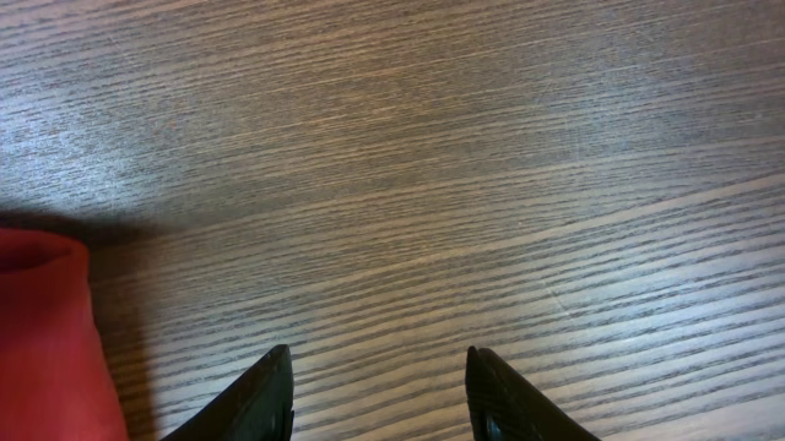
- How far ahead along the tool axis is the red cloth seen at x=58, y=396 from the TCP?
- Estimated 2.9 cm.
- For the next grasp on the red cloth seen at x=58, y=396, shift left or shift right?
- Hmm, left.
